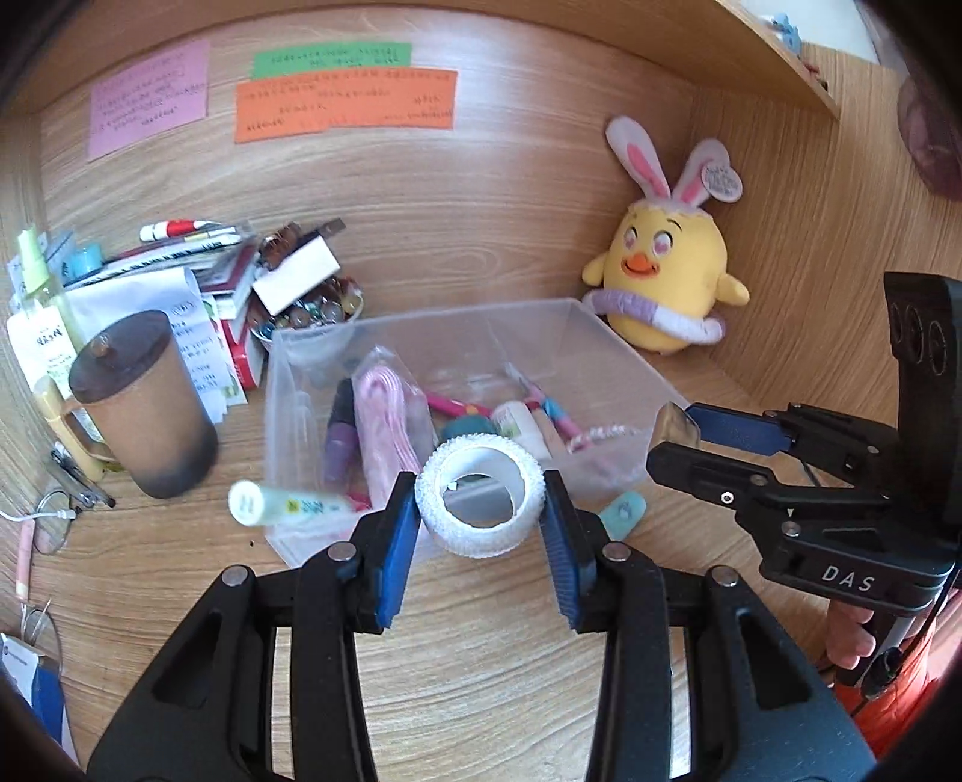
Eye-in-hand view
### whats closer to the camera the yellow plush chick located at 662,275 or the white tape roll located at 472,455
The white tape roll

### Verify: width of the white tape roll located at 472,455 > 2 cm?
Yep

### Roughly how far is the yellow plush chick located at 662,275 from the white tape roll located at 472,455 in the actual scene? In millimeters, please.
Roughly 321 mm

